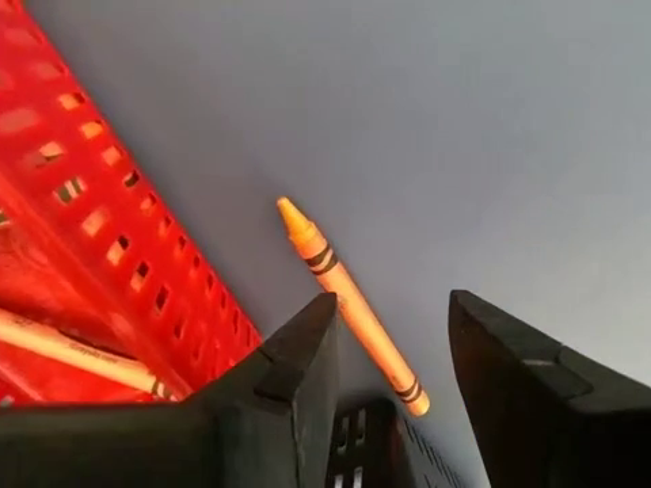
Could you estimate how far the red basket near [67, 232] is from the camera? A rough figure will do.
8 cm.
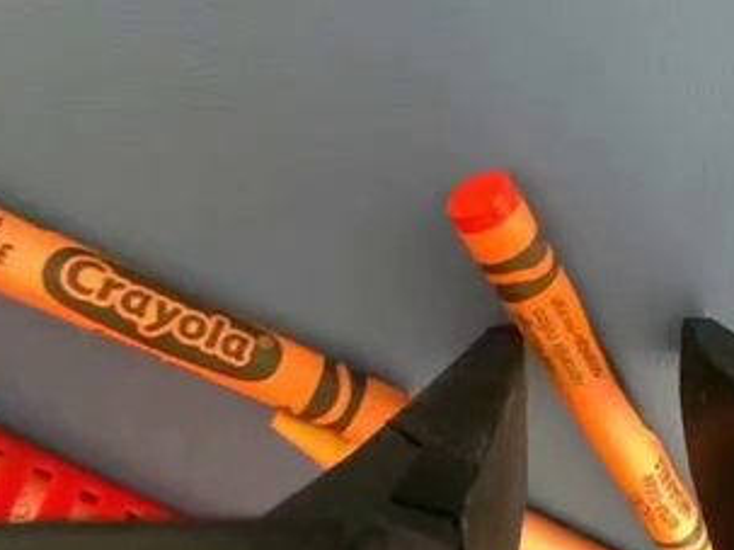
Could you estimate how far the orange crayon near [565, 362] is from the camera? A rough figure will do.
10 cm.
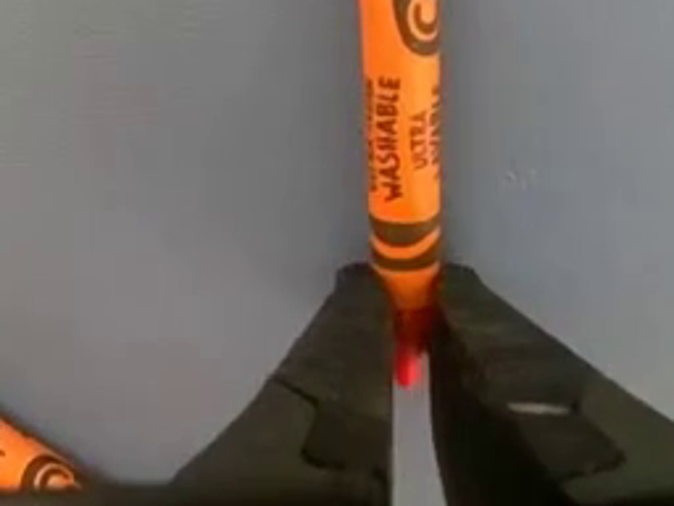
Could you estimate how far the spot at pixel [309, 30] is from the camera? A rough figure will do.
10 cm.
